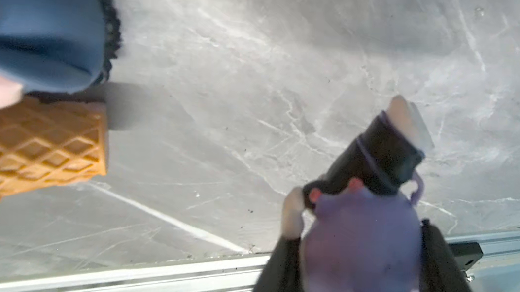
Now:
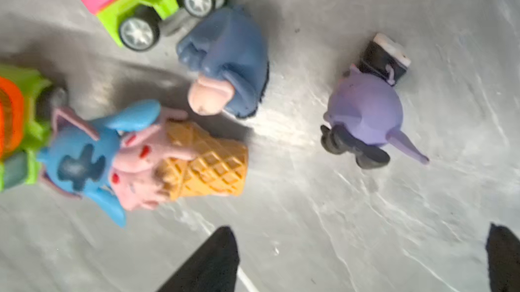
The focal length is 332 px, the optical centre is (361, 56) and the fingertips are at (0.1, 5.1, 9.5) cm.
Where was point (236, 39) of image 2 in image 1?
out of view
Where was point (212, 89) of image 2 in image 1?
out of view
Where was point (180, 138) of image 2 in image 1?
out of view
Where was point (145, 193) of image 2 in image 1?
out of view
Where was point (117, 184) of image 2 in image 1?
out of view
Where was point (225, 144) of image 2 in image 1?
[62, 118]
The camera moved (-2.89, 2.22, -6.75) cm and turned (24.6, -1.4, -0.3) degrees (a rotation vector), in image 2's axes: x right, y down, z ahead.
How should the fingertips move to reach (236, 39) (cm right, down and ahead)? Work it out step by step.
In image 1: out of view, so can't triangulate
Depth ≈ 13.5 cm
Right of the camera = (x − centre x) × depth ÷ focal length = (236 − 361) × 13.5 ÷ 332 = -5.1 cm
Down from the camera = (y − centre y) × depth ÷ focal length = (39 − 56) × 13.5 ÷ 332 = -0.7 cm
From the fingertips = (right, down, depth) − fingertips = (-5.1, -0.7, 13.5) − (0.1, 5.1, 9.5) = (-5.2, -5.8, 4.0) cm
Would closing now pinch that exact spot? no
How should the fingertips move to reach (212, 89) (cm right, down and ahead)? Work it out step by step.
In image 1: out of view, so can't triangulate
Depth ≈ 13.8 cm
Right of the camera = (x − centre x) × depth ÷ focal length = (212 − 361) × 13.8 ÷ 332 = -6.2 cm
Down from the camera = (y − centre y) × depth ÷ focal length = (89 − 56) × 13.8 ÷ 332 = 1.4 cm
From the fingertips = (right, down, depth) − fingertips = (-6.2, 1.4, 13.8) − (0.1, 5.1, 9.5) = (-6.3, -3.7, 4.3) cm
Would closing now pinch that exact spot? no
